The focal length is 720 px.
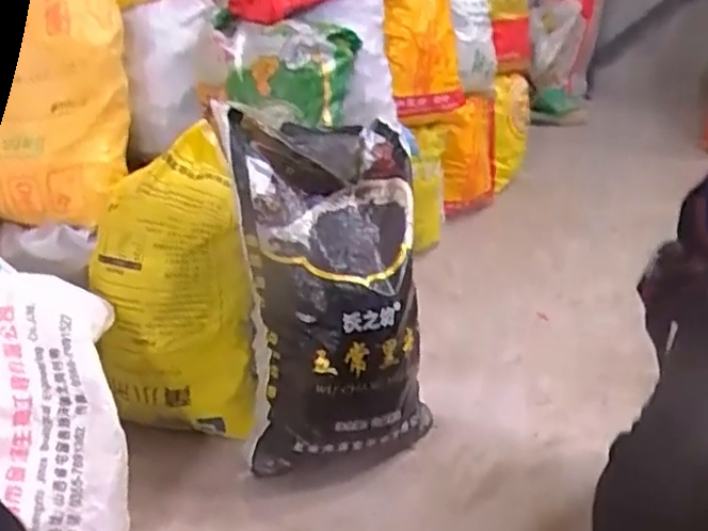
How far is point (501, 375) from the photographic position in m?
1.623

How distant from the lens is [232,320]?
121.7 cm

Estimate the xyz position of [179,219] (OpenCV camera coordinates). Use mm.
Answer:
(-285, -76, 1172)

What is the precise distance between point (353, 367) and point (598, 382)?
60.5cm

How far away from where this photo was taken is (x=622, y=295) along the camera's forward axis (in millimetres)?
1692

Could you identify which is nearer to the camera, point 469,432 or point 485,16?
point 469,432

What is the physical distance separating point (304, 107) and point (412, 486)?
2.300 ft

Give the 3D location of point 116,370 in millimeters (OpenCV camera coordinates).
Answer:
(-410, 181, 1238)

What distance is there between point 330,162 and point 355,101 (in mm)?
318

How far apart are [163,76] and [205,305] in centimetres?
46.0

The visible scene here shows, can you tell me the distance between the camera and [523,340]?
5.588ft

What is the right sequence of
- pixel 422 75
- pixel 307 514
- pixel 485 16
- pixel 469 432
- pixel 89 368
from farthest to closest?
pixel 485 16 → pixel 422 75 → pixel 469 432 → pixel 307 514 → pixel 89 368

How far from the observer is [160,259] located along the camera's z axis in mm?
1149

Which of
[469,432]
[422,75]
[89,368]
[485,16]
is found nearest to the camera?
[89,368]

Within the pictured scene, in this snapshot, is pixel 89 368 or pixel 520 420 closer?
pixel 89 368

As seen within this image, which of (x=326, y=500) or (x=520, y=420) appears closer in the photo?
(x=326, y=500)

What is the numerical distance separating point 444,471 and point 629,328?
0.606 metres

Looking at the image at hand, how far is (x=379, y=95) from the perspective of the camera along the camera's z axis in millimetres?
1491

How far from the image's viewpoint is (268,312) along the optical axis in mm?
1151

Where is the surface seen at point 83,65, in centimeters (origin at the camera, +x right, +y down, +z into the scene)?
(-45.8, -33.9, 121.5)

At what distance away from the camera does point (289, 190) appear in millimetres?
1130

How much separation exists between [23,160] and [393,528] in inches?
35.13

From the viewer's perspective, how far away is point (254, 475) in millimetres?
1266
